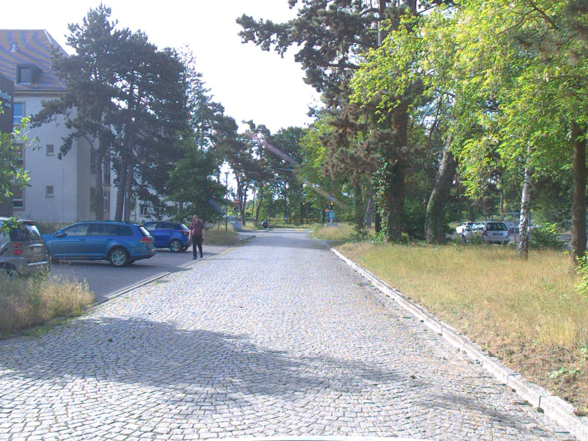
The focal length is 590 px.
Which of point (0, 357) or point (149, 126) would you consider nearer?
point (0, 357)

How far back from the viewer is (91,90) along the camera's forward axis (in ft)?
148

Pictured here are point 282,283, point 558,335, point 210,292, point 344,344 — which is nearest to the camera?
point 558,335

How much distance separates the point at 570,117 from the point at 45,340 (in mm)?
10018

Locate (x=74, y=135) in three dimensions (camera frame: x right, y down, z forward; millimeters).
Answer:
(-18536, -6860, 50043)

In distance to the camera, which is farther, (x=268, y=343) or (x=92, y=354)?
(x=268, y=343)

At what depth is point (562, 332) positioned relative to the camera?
668 centimetres

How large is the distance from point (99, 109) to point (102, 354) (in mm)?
43939

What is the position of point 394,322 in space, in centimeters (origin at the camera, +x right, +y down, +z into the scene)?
(162, 156, 954)

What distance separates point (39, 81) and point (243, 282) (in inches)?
1790

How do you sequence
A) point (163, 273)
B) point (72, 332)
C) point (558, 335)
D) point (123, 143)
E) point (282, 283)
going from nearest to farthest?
point (558, 335) → point (72, 332) → point (282, 283) → point (163, 273) → point (123, 143)

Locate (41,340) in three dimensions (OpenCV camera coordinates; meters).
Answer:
(-3.33, 1.51, 7.83)

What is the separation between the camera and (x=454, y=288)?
38.7 feet

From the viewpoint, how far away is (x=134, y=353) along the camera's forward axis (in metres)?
6.94

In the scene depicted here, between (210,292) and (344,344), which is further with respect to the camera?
(210,292)

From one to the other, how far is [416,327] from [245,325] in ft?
8.80

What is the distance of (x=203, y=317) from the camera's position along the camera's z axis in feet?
31.2

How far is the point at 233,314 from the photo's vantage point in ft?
31.9

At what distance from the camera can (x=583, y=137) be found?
1065cm

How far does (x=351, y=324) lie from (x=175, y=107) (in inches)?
1718

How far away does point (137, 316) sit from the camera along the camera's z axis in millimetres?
9855

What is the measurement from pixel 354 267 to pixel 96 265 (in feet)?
29.6

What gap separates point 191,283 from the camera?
1542 centimetres
